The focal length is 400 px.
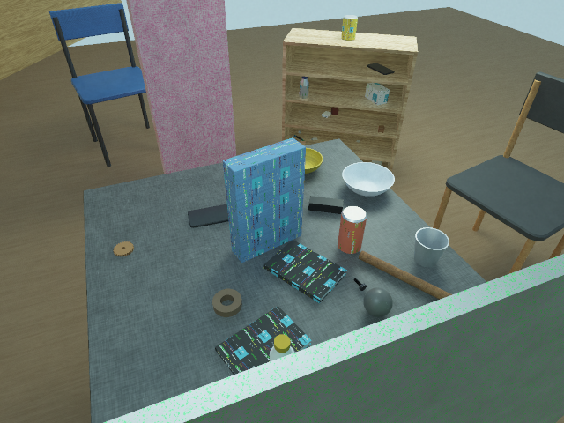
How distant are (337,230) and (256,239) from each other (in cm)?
26.4

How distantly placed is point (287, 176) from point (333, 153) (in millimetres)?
561

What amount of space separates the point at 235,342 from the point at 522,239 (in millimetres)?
1840

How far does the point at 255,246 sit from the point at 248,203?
0.152 m

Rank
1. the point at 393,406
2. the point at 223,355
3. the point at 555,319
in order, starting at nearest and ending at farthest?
the point at 393,406
the point at 555,319
the point at 223,355

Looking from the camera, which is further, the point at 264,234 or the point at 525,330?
the point at 264,234

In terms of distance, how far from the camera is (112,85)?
2466 millimetres

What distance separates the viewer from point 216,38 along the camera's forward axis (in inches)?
72.08

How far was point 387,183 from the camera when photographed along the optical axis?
1.313 metres

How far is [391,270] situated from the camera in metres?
1.022

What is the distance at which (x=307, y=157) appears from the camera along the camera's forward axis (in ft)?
4.769

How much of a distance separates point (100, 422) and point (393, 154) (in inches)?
79.10

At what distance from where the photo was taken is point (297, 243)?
110.5 cm

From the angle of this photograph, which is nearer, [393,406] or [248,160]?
[393,406]

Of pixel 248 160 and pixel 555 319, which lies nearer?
pixel 555 319

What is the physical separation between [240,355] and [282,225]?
365mm

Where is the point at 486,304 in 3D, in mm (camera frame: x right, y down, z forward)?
(179, 81, 350)

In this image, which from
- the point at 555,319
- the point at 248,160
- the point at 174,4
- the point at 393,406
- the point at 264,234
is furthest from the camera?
the point at 174,4

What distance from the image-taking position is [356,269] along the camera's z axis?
1.054 meters

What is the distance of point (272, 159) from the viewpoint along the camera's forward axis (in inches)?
36.45

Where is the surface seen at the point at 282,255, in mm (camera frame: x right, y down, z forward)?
(1, 117, 1071)

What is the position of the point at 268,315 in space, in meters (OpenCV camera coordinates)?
(-0.032, 0.241, 0.922)

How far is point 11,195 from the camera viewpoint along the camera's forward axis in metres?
2.361
